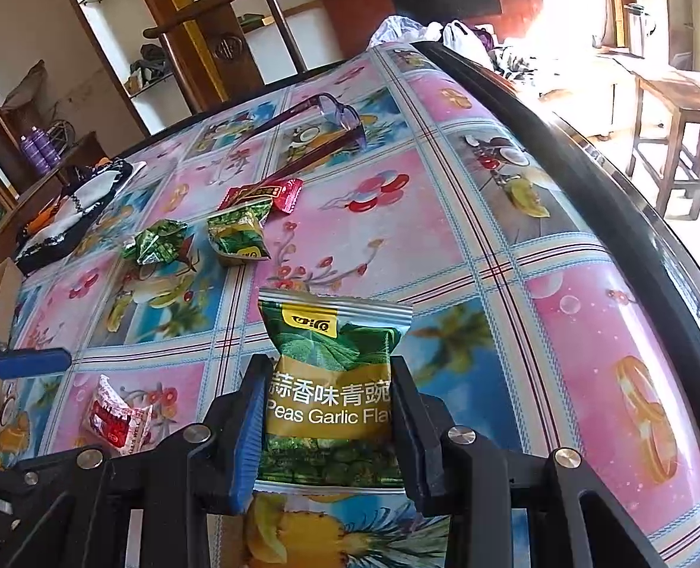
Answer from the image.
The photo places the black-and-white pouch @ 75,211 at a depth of 0.39m.
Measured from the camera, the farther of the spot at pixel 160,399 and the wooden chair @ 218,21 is the wooden chair @ 218,21.
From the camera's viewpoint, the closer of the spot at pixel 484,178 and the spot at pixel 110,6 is the spot at pixel 484,178.
